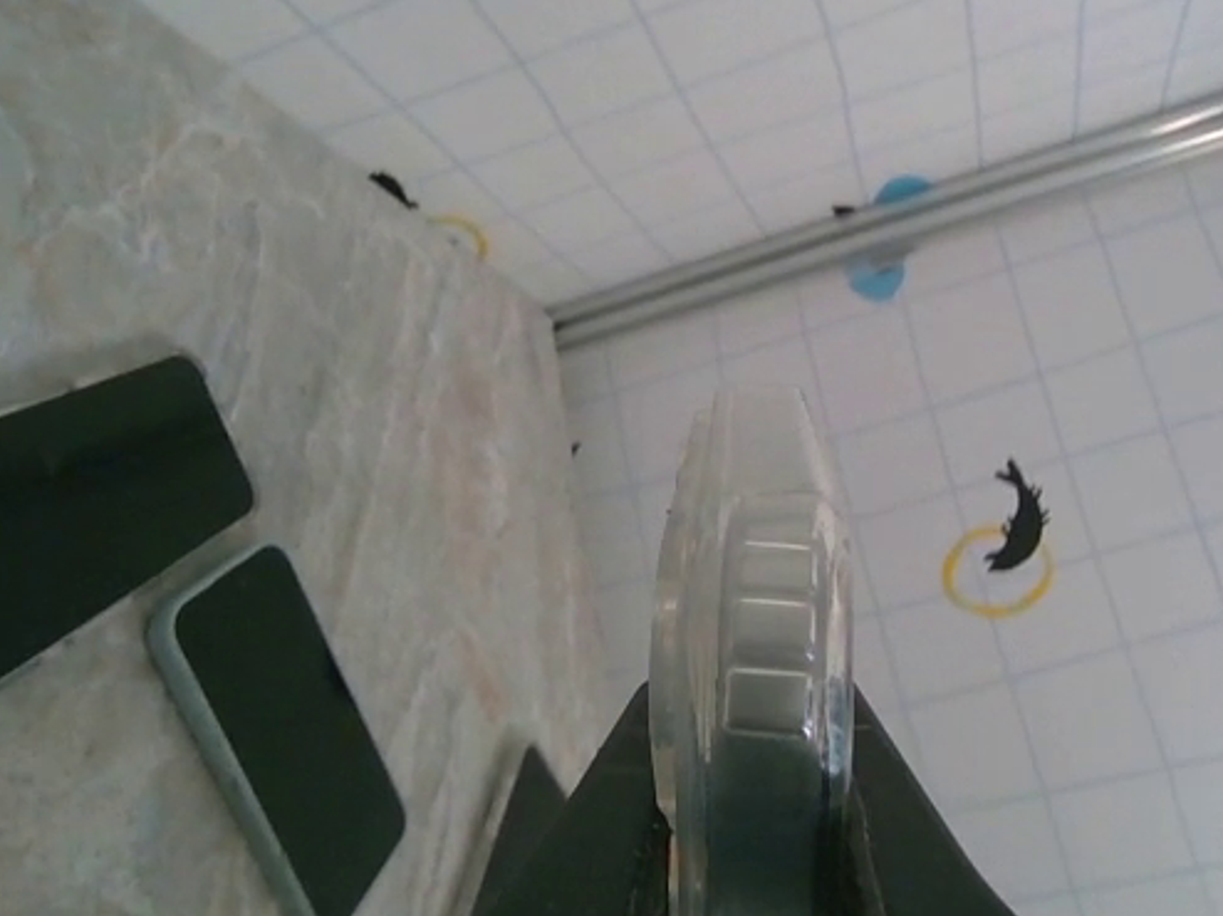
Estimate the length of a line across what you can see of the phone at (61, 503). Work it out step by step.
Real size ≈ 7.0 cm
Endpoints: (19, 408), (107, 607)
Size in the image = √((107 - 19)² + (607 - 408)²) = 218 px
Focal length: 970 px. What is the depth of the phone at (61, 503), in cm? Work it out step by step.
Depth = focal length × real size / size in the image = 970 × 7.0 / 218 = 31.1 cm
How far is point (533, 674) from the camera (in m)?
0.60
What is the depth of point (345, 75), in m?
0.53
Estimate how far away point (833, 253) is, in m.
0.80
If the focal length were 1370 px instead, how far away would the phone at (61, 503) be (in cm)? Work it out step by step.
Depth = focal length × real size / size in the image = 1370 × 7.0 / 218 = 44.0 cm
